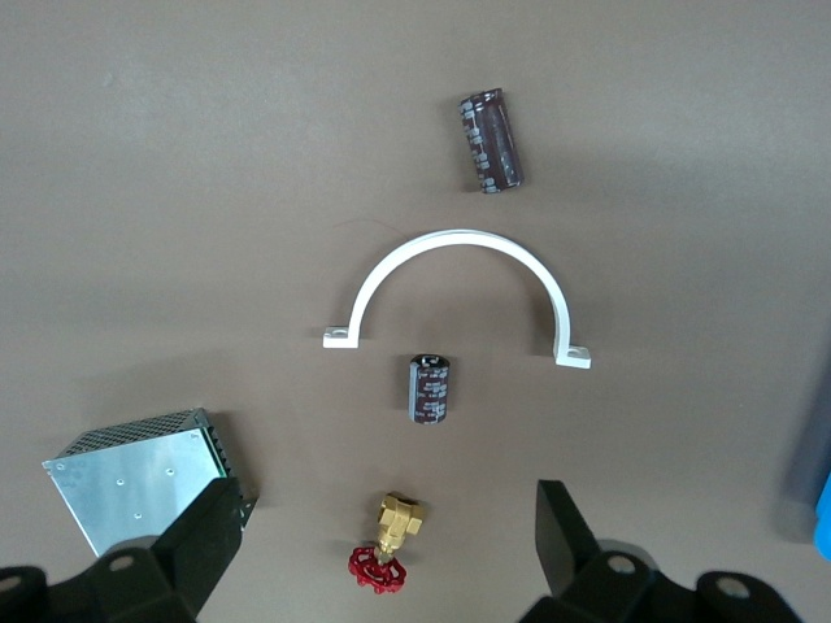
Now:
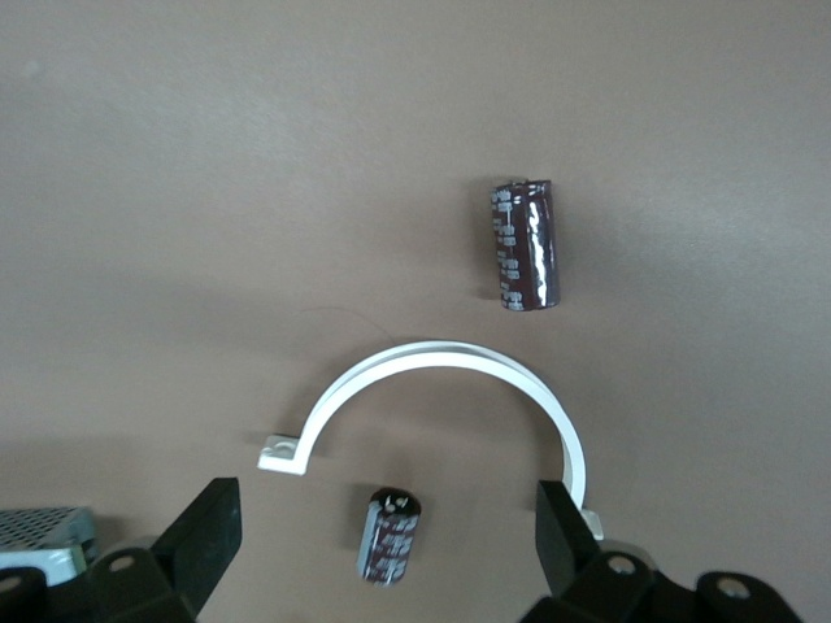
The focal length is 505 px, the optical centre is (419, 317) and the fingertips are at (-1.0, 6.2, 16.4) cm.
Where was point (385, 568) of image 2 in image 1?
[430, 410]
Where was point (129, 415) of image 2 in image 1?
[219, 332]
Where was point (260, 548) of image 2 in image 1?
[333, 419]
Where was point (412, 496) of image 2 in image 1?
[441, 356]
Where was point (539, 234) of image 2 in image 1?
[498, 130]
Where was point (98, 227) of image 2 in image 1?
[173, 190]
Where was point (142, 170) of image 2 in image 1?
[198, 140]
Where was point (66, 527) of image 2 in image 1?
[193, 419]
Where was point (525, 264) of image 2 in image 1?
[492, 155]
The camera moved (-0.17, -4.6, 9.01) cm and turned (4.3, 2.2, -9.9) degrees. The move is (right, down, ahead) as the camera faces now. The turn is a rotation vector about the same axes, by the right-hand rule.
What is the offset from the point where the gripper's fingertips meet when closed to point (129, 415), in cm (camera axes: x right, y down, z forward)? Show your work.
In image 1: (219, 332)
Lens distortion: small
Corrected for the turn = (219, 332) rotated by (-4.3, -2.2, 9.9) degrees = (193, 333)
Shift in y = 333 - 415 = -82 px
Pixels from centre = 333 - 317 = 16 px
Depth = (focal length * move down - pixels from centre * move ahead) / shift = (505 * (-4.6) - 16 * 9.01) / (-82) = (-2323 - 144.16) / (-82) = -2467.16 / (-82) = 30.1 cm
Right of the camera ≈ -17.5 cm
Down from the camera ≈ 5.9 cm
Offset = (right, down, depth) - fingertips = (-17.5, 5.9, 30.1) - (-1.0, 6.2, 16.4) = (-16.5, -0.3, 13.7) cm
Between the fingers? no
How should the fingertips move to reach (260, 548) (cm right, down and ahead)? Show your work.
In image 1: (333, 419)
Lens distortion: small
Corrected for the turn = (333, 419) rotated by (-4.3, -2.2, 9.9) degrees = (291, 441)
Shift in y = 441 - 548 = -107 px
Pixels from centre = 441 - 317 = 124 px
Depth = (focal length * move down - pixels from centre * move ahead) / shift = (505 * (-4.6) - 124 * 9.01) / (-107) = (-2323 - 1117.24) / (-107) = -3440.24 / (-107) = 32.2 cm
Right of the camera ≈ -10.2 cm
Down from the camera ≈ 14.9 cm
Offset = (right, down, depth) - fingertips = (-10.2, 14.9, 32.2) - (-1.0, 6.2, 16.4) = (-9.2, 8.7, 15.8) cm
Between the fingers? no
